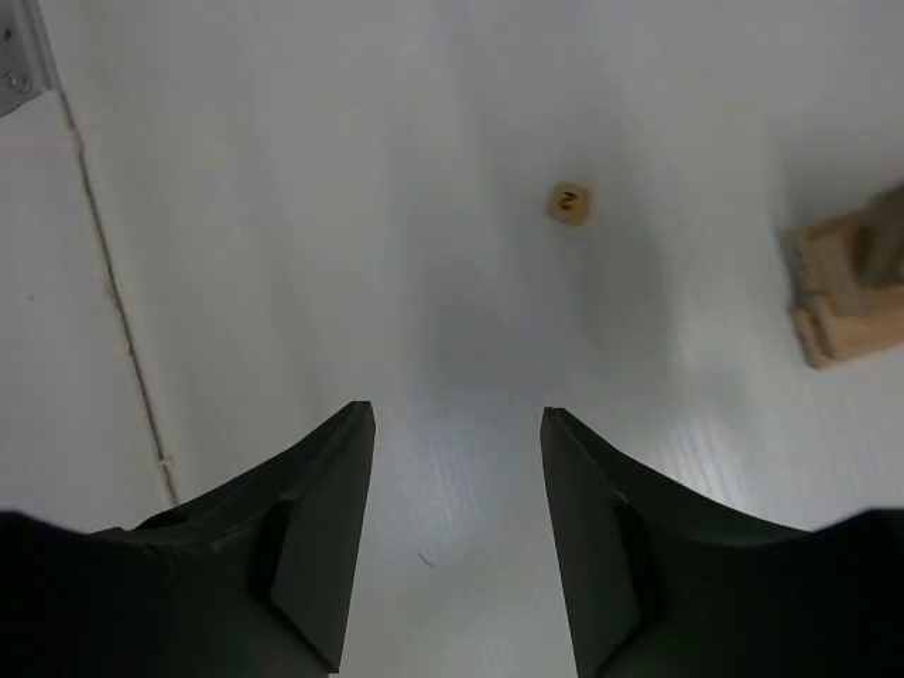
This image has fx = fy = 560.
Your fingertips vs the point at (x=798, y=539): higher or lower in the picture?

Higher.

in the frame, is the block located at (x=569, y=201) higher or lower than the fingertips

Higher.

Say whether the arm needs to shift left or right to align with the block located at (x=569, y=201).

Right.

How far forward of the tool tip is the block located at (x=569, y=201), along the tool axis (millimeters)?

~130mm.

